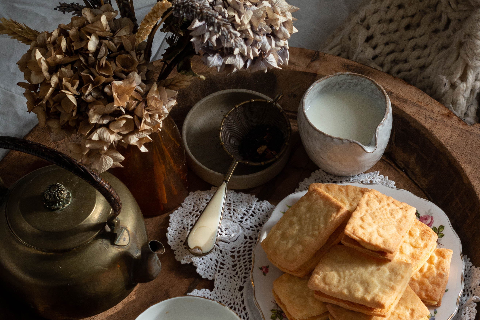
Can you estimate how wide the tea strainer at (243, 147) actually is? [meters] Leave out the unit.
0.046
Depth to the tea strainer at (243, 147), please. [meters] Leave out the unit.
0.700
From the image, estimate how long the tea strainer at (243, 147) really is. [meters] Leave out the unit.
0.145
